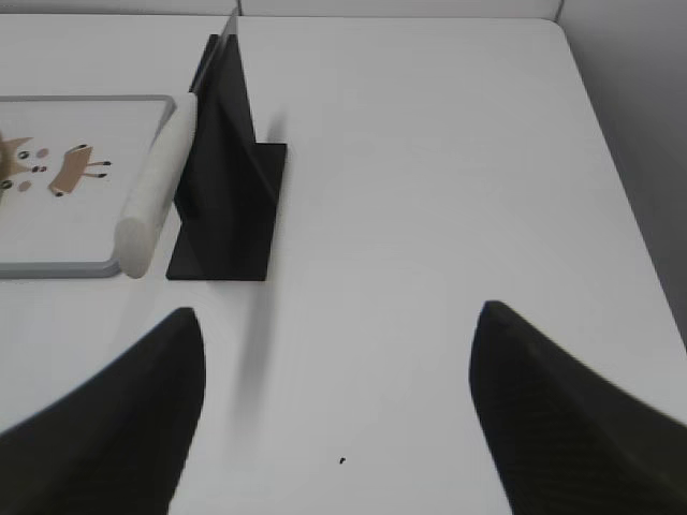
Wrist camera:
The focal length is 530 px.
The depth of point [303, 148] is 51 centimeters.
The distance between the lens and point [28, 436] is 7 centimeters.
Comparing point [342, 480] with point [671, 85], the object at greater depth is point [671, 85].
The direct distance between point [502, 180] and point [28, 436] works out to 45 centimeters.
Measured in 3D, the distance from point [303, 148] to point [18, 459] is 45 centimeters.
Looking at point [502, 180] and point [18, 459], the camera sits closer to point [18, 459].
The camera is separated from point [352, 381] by 36 centimeters.
